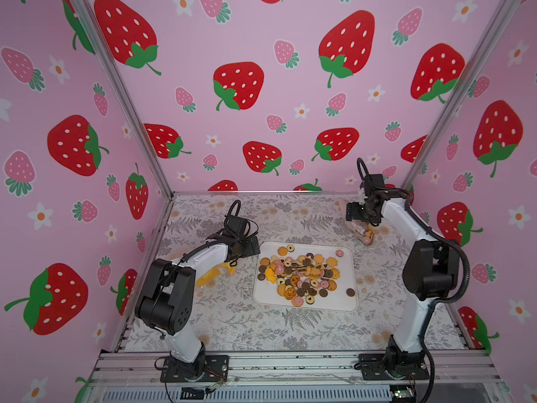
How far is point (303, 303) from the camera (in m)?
0.88
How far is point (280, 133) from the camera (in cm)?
103.2
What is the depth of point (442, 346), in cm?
79.8
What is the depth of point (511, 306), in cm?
69.4
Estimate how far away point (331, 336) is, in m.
0.82
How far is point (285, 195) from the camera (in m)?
1.24
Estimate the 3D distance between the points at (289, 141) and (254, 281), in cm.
60.4
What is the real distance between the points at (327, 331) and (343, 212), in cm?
55.2
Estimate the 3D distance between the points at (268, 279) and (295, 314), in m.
0.16
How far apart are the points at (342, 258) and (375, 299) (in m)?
0.20
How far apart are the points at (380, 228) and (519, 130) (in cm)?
55.5
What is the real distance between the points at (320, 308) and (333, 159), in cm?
65.9
